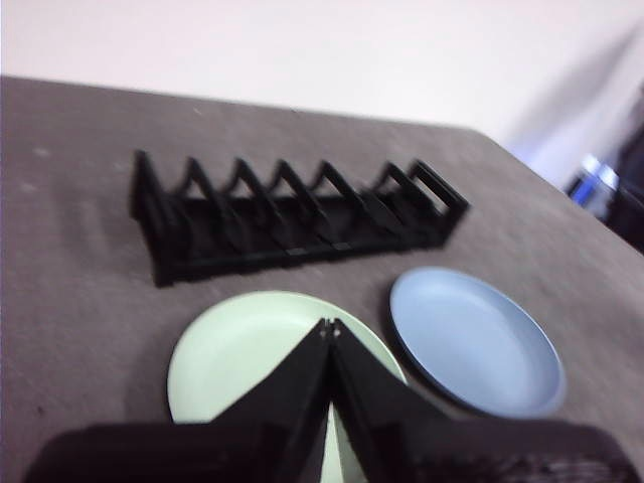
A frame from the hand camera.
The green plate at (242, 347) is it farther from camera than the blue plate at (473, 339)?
no

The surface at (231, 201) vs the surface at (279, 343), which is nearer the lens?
surface at (279, 343)

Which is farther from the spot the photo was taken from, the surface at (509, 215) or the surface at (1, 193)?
surface at (509, 215)

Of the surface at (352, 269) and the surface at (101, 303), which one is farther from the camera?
surface at (352, 269)

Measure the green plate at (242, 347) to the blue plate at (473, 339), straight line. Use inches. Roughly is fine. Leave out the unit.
11

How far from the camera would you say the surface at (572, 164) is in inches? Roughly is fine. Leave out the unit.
65

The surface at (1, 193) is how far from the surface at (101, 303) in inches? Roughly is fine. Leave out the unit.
7

